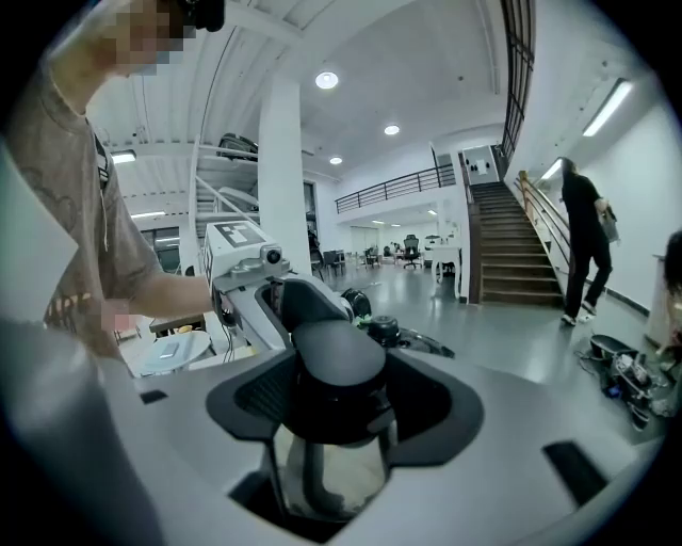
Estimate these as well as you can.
distance the white column at [282, 180] to the spot at pixel [469, 296] (metres) = 2.43
the white column at [282, 180] z-depth (metres) = 0.95
the spot at pixel [345, 142] distance from lens (metres) = 5.44
farther from camera (the spot at pixel [350, 171] vs the spot at pixel [423, 268]) = spot at pixel [350, 171]
depth reading for the spot at pixel [445, 223] (metres) = 4.93
farther of the spot at pixel [370, 146] and the spot at pixel [469, 296] = spot at pixel [370, 146]
